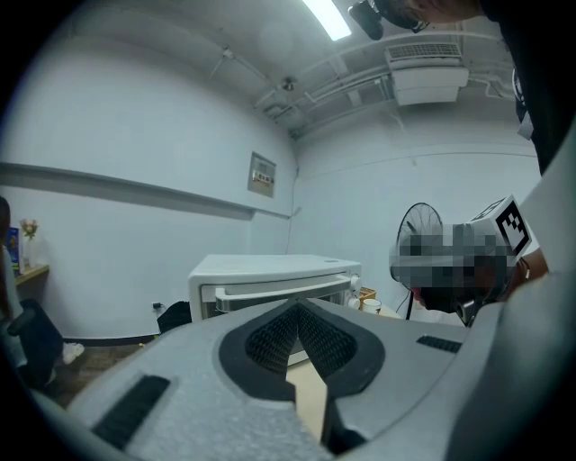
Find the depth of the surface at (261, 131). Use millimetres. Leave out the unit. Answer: 1691
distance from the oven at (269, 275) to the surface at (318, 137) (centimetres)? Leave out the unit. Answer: 248.6
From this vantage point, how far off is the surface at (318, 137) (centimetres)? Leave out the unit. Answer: 202.2
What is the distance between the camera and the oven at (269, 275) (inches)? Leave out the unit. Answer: 9.7
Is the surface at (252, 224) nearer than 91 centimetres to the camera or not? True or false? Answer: False
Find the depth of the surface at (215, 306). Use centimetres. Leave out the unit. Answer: 22.5
